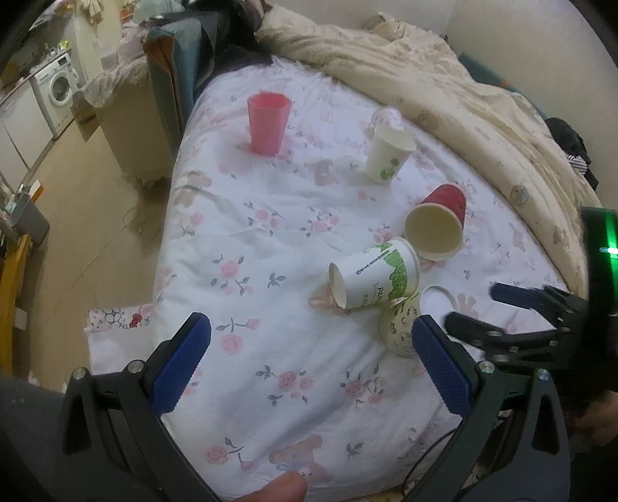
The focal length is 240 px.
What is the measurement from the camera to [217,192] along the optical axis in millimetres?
292

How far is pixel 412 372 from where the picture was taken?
22.4 centimetres

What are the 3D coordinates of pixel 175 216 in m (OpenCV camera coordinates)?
(-0.174, -0.041, 0.270)

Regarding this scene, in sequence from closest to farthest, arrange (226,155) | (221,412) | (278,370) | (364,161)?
(221,412)
(278,370)
(226,155)
(364,161)

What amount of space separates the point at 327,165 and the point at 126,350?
62.2 centimetres

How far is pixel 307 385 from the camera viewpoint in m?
0.199

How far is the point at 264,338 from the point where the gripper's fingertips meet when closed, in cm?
11.1

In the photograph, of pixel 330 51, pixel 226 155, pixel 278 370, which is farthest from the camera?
pixel 330 51

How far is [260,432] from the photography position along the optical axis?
0.163 m

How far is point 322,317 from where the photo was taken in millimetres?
243

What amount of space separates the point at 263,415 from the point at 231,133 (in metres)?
0.407

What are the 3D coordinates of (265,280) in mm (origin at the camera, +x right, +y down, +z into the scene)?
(-50, 35, 254)

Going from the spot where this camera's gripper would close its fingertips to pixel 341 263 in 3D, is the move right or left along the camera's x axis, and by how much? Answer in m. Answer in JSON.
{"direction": "right", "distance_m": 0.031}

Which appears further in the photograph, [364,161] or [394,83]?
[394,83]

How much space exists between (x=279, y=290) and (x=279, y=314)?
0.027 m

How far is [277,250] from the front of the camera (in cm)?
27.8

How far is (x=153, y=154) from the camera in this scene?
663mm

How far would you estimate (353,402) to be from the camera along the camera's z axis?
0.198 m

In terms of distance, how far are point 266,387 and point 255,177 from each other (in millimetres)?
274

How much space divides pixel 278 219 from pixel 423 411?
11.47 inches

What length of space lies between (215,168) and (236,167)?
0.109ft

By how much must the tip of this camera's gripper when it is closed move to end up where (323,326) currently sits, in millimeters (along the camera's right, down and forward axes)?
(13, 46, 108)

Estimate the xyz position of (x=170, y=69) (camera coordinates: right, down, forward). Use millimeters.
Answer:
(-263, -334, 291)

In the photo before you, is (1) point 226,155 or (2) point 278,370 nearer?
(2) point 278,370

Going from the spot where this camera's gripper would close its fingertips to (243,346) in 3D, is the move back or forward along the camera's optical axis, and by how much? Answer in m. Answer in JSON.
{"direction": "forward", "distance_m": 0.076}

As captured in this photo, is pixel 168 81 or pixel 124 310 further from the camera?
pixel 124 310

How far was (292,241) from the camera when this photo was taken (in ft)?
0.945
